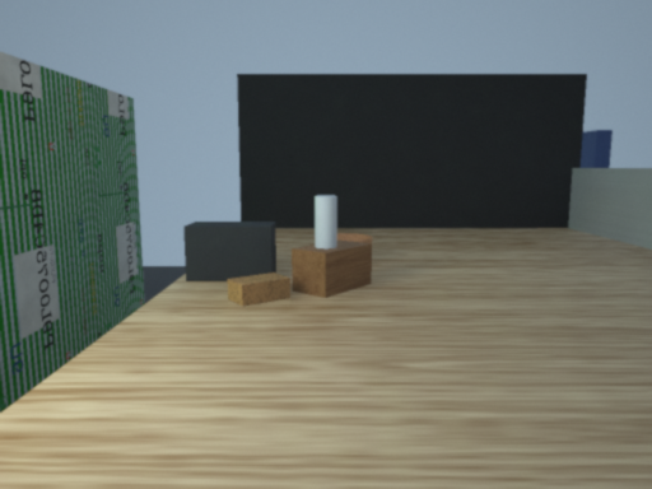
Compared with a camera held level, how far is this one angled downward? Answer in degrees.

9

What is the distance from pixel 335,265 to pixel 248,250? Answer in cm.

14

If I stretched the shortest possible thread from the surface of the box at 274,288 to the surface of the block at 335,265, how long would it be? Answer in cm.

2

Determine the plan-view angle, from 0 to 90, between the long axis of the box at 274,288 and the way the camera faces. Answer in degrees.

54

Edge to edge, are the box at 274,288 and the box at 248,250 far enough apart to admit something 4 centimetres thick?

Yep.

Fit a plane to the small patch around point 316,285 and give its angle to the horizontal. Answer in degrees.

90

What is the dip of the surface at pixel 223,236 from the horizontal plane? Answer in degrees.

90

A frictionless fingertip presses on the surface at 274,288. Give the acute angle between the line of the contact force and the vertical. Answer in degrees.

90

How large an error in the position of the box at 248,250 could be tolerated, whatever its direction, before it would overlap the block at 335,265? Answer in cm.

6

